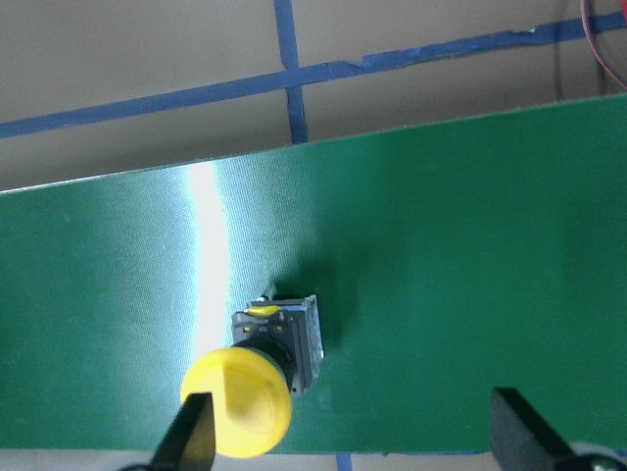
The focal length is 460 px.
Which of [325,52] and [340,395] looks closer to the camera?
[340,395]

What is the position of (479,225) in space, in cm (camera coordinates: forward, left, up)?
(19.3, -6.9, 0.4)

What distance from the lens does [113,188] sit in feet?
0.743

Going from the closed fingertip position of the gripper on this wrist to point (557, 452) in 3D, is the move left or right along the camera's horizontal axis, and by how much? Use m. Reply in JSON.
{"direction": "right", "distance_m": 0.047}

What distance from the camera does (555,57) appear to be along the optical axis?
0.234 metres

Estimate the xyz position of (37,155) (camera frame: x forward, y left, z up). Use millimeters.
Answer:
(310, 189, 55)

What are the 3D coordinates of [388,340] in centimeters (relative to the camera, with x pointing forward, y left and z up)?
(21.1, -3.4, -4.9)

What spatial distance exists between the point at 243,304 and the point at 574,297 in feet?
0.484

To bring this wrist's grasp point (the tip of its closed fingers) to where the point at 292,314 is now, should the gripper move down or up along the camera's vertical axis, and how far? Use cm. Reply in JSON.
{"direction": "up", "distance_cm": 2.5}

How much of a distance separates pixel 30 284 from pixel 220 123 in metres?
0.139

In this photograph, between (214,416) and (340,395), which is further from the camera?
(340,395)

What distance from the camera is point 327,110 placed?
26.3 cm

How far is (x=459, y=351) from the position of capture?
20.5cm

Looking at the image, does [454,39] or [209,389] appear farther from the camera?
[454,39]

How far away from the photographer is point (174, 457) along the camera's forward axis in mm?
110

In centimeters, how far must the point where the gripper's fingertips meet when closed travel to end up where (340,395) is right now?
6.4

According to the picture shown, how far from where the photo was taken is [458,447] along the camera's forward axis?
0.693 feet

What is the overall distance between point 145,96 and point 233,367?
0.651ft

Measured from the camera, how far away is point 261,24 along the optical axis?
0.262 m

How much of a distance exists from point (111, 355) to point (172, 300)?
0.051m

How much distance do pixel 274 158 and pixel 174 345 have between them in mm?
111

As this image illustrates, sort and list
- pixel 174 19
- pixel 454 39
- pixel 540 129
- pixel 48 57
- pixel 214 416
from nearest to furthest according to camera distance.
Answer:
pixel 214 416, pixel 540 129, pixel 454 39, pixel 174 19, pixel 48 57

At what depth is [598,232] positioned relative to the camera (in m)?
0.184

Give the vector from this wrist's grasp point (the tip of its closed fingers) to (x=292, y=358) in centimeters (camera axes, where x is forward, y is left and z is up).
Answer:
(2.7, 2.1, 0.7)

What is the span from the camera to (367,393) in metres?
0.217

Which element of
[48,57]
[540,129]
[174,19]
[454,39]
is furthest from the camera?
[48,57]

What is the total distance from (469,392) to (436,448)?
3.2 centimetres
